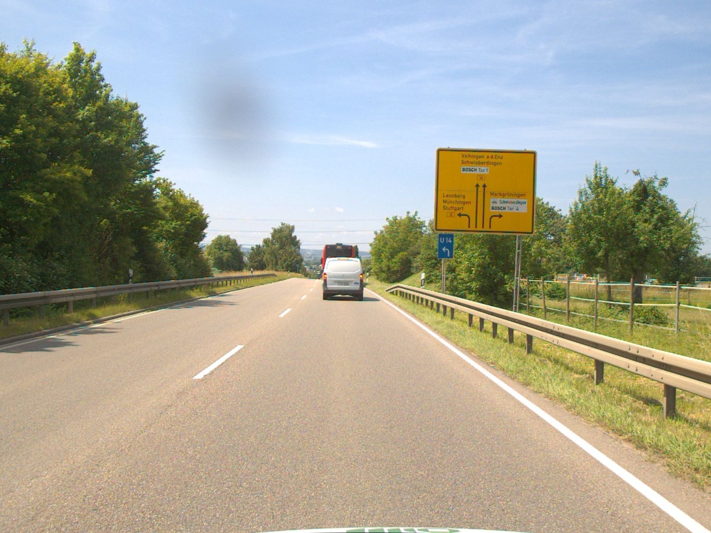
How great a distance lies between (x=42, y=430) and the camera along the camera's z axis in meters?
6.82

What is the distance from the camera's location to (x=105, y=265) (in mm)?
33289

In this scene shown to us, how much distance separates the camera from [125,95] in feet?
96.6

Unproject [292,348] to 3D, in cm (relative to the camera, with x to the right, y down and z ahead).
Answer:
(-116, 144, 1333)

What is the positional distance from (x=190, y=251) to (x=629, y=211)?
30543 millimetres

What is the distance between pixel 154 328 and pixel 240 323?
2.43 meters

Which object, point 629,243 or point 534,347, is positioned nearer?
point 534,347

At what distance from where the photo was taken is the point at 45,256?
26178mm

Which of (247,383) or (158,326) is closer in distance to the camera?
(247,383)

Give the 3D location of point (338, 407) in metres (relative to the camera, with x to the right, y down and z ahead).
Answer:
(-0.19, 1.49, 7.95)

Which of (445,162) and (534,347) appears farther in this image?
(445,162)

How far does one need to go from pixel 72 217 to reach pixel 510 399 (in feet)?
75.2

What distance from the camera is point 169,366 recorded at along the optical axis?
1092 centimetres

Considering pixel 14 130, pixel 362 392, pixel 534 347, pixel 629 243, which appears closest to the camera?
pixel 362 392

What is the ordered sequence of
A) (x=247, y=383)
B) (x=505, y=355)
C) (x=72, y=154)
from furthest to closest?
(x=72, y=154) → (x=505, y=355) → (x=247, y=383)

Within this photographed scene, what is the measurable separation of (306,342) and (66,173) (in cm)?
1284

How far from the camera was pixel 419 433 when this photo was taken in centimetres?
662

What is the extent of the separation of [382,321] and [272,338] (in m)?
5.22

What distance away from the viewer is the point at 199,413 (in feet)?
24.7

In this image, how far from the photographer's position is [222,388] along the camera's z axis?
903 cm

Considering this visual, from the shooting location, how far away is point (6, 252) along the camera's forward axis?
844 inches

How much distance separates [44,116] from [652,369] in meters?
22.3

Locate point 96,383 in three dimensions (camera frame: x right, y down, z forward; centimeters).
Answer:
(-338, 145, 941)
